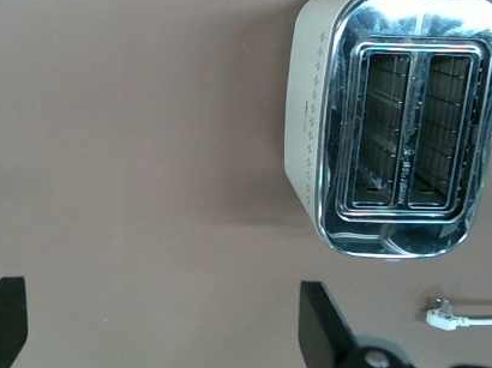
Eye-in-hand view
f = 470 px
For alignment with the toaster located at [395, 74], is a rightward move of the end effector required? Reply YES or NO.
YES.
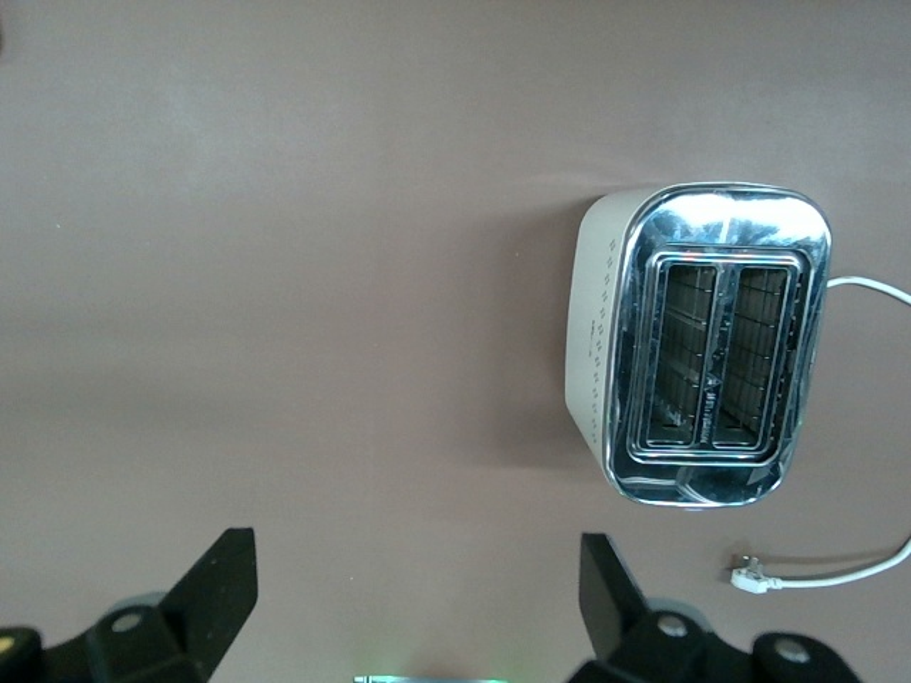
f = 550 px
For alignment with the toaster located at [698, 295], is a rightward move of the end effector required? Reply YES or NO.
YES.
